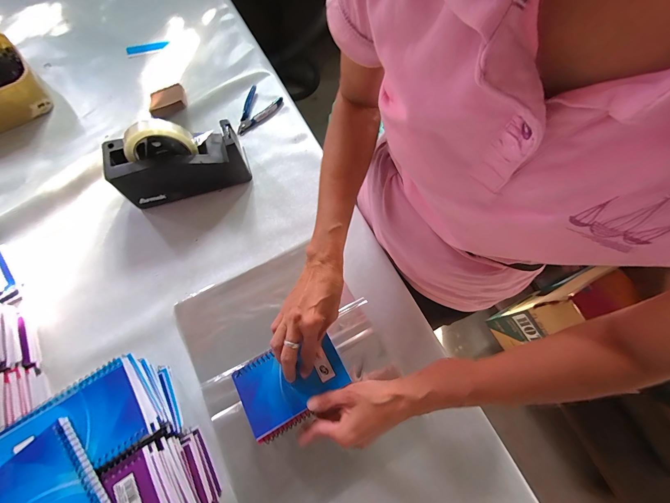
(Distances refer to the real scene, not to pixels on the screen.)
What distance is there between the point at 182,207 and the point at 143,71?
38.8cm

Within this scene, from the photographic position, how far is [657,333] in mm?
231

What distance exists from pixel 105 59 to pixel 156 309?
24.03 inches

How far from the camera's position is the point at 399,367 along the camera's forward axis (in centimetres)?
42.8

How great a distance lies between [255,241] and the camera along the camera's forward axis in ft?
1.620

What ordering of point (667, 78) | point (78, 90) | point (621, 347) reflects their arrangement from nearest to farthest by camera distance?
point (667, 78) → point (621, 347) → point (78, 90)

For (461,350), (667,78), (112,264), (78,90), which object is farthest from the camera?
(461,350)

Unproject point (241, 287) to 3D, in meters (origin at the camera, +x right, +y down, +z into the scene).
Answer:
(-0.150, 0.058, 0.461)

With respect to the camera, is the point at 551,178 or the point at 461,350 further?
the point at 461,350

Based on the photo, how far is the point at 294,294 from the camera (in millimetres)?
359

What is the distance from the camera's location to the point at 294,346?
0.330 metres

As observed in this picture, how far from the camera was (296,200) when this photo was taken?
529 millimetres

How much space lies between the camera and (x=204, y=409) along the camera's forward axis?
15.69 inches

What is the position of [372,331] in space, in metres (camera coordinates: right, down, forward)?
(0.058, 0.125, 0.450)

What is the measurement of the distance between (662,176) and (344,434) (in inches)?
12.90

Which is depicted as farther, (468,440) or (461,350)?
(461,350)

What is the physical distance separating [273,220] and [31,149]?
1.657 feet

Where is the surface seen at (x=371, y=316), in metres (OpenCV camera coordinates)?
(0.058, 0.102, 0.456)

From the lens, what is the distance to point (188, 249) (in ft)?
1.595

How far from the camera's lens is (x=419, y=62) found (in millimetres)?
195

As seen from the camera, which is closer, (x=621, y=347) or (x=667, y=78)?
(x=667, y=78)

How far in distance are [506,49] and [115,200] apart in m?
0.596

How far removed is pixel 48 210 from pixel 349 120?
1.800ft
